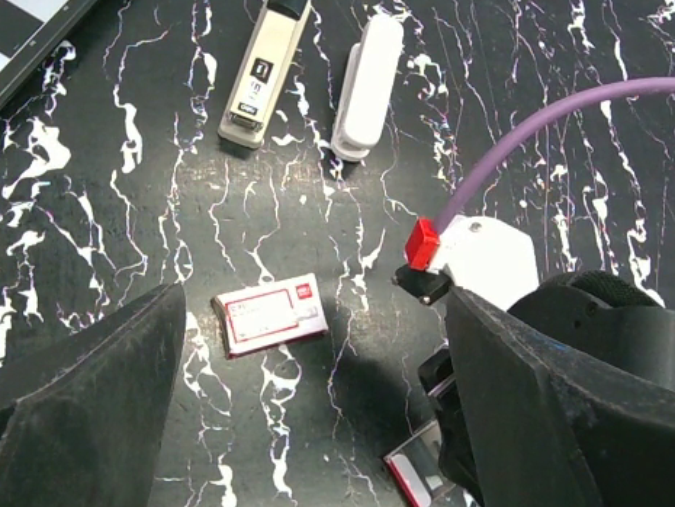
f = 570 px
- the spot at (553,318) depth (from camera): 7 in
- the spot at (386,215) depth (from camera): 17 in
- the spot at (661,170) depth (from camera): 21 in
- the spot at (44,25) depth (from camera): 14 in
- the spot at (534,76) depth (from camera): 20 in
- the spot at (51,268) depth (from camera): 14 in
